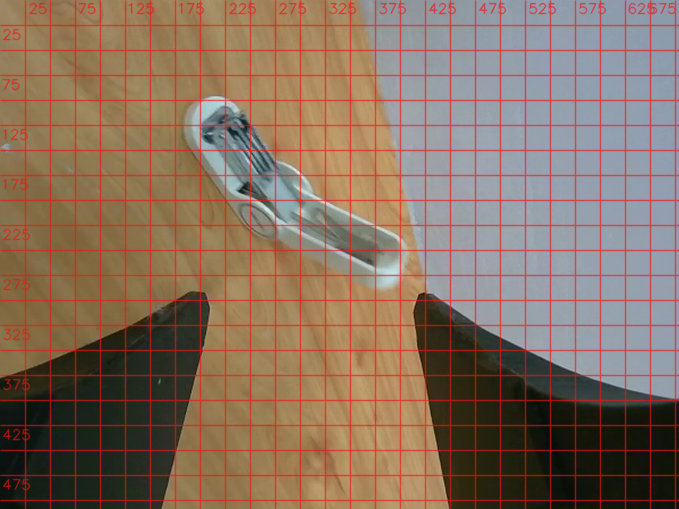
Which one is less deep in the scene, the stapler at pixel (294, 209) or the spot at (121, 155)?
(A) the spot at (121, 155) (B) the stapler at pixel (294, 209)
A
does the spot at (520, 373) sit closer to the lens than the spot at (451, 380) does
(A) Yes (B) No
A
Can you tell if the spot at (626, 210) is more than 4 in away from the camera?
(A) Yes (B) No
A
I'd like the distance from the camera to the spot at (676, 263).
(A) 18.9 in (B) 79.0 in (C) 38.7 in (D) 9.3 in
D
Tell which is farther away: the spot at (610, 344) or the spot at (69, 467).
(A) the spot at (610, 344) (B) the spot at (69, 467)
A
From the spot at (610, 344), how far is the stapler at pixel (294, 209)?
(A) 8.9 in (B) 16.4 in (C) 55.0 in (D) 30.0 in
A
